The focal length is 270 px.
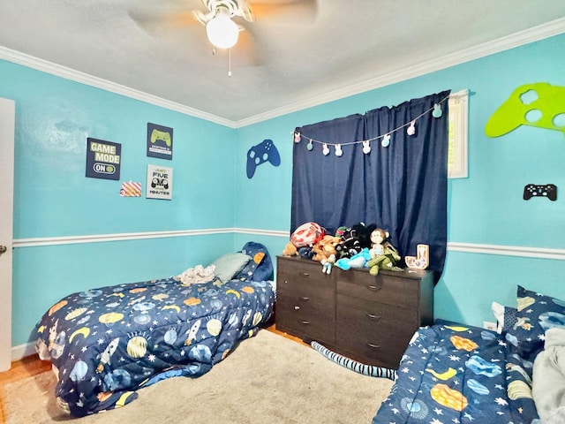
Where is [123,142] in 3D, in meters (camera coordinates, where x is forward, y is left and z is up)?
(2.77, 1.62, 0.71)

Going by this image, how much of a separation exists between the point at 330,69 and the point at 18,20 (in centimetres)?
223

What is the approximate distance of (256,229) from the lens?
355cm

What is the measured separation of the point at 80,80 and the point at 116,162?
76cm

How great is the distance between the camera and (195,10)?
1652 millimetres

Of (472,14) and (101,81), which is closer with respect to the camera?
(472,14)

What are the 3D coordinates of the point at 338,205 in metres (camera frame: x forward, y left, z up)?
(2.73, -0.56, 0.07)

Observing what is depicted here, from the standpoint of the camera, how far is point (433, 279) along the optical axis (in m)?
2.16

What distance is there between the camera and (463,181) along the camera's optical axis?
2080 mm

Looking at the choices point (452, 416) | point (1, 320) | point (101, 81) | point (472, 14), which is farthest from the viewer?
point (101, 81)

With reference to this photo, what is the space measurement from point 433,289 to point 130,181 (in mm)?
3007

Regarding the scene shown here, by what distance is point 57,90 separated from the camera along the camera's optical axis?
2.38 meters

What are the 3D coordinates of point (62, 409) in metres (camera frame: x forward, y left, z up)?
(1.59, 1.28, -1.15)

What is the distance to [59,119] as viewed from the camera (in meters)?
2.39

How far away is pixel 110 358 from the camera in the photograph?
5.61 feet

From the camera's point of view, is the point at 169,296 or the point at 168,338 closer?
the point at 168,338

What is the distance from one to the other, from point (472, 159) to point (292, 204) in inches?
67.6

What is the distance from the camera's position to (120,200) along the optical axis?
277cm

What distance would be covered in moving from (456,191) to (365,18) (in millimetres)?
1396

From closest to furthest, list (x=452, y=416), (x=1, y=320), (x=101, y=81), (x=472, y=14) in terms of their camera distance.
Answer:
(x=452, y=416) → (x=472, y=14) → (x=1, y=320) → (x=101, y=81)

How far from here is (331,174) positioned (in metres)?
2.79

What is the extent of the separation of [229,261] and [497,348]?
244cm

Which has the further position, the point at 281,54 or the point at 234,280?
the point at 234,280
